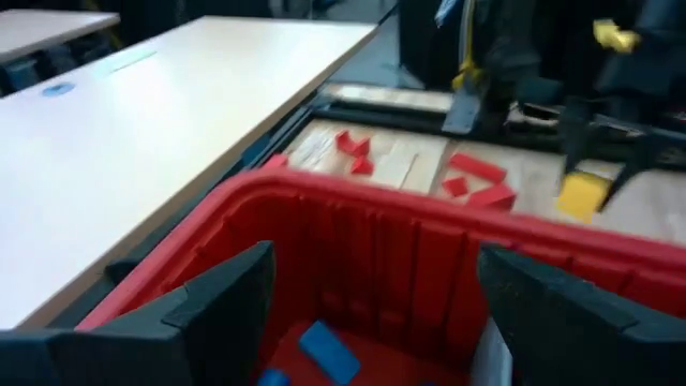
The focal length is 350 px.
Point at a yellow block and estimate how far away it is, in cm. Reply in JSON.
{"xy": [584, 187], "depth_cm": 31.2}
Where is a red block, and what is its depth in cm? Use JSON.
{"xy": [479, 167], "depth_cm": 58.1}
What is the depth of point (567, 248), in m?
0.217
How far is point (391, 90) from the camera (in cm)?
83.8
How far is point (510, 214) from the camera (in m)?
0.232
